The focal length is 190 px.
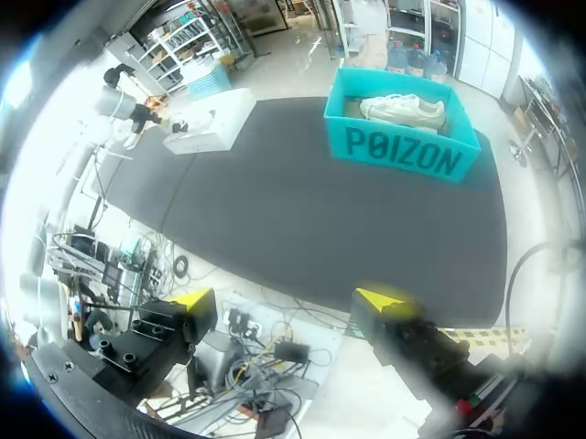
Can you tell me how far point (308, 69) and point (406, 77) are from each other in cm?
230.5

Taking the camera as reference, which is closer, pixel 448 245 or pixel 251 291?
pixel 448 245

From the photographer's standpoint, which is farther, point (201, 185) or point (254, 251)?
point (201, 185)

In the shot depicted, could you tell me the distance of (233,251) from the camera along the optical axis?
53.1cm

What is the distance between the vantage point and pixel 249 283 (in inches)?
46.41

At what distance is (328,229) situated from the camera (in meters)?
0.47

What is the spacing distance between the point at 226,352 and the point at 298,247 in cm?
87.8

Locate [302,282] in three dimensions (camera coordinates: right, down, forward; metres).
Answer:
(0.037, 0.144, 0.447)

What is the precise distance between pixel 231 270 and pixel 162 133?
1.10 metres

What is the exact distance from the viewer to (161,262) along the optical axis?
1.61 metres

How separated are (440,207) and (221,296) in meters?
1.31

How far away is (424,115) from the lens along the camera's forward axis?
0.39m

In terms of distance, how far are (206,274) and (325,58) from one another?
10.358ft

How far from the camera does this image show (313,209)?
498mm

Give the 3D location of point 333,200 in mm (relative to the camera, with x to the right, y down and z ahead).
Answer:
(121, -55, 490)

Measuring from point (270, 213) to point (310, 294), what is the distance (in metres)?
0.24

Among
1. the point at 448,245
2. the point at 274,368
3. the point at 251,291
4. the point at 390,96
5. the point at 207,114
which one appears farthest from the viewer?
the point at 251,291

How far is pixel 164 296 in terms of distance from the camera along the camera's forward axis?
1.48 meters

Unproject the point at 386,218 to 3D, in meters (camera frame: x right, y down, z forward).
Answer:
(0.246, -0.009, 0.432)

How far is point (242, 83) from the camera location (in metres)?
2.33

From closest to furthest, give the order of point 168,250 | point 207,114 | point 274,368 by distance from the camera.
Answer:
point 207,114 < point 274,368 < point 168,250

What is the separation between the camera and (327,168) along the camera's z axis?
527mm

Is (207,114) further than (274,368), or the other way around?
(274,368)
